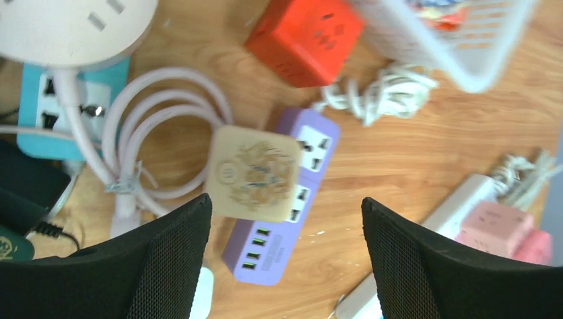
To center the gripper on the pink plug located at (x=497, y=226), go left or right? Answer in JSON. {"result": "right"}
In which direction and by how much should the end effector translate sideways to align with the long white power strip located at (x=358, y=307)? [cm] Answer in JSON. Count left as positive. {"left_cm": -8.5}
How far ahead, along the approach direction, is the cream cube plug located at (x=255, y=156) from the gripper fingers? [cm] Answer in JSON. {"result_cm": 3.3}
